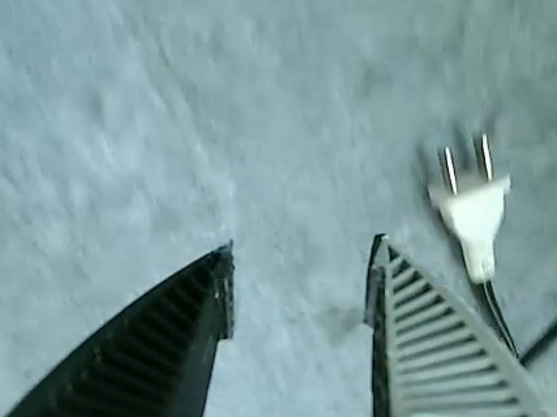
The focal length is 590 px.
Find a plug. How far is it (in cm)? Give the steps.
Position in the image: (470, 200)
Opposite edges: (446, 224), (504, 196)
Apparent size = √((504 − 446)² + (224 − 196)²) = 64 px
Physical size ≈ 2.0 cm
Distance from the camera = focal length × physical size ÷ apparent size = 590 × 2.0 ÷ 64 = 18.4 cm
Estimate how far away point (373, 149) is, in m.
0.188
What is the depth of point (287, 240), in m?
0.197
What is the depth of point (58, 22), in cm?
16.8
